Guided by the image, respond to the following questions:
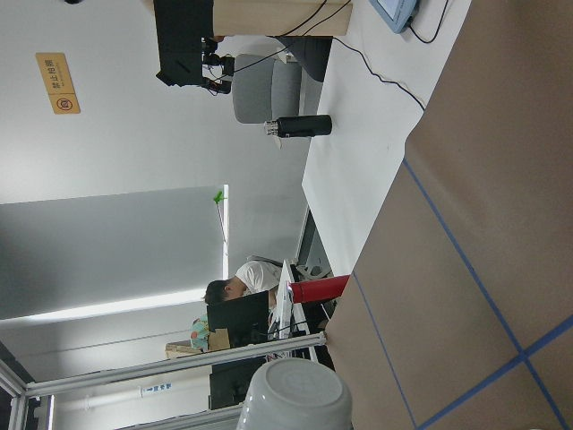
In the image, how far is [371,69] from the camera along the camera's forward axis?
1.109 meters

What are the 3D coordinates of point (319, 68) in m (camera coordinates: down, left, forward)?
(-0.519, -0.113, 1.481)

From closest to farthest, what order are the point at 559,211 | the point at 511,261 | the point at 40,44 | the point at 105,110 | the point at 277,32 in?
1. the point at 559,211
2. the point at 511,261
3. the point at 277,32
4. the point at 40,44
5. the point at 105,110

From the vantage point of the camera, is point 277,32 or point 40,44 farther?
point 40,44

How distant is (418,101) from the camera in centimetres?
91.5

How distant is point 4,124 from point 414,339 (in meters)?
2.764

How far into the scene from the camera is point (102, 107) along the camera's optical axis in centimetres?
264.1

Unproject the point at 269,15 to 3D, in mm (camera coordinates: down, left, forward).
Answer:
(-546, 51, 1141)

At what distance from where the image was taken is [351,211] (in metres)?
1.333

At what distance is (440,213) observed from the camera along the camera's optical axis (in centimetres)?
70.9

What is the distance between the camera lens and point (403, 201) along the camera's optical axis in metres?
0.822

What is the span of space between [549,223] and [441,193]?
0.694 ft

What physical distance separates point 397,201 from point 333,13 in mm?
639

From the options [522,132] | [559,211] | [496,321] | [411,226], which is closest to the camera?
[559,211]

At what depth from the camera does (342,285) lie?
1.289m

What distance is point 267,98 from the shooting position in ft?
8.615

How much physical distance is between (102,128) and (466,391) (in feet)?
8.853

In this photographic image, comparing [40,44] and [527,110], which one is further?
[40,44]

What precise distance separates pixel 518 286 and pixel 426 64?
0.520 meters

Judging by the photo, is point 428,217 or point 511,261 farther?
point 428,217

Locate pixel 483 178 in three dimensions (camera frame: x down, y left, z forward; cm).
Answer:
(-5.1, -28.4, 60.3)

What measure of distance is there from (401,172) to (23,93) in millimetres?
2501

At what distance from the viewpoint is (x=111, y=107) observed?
2655 mm
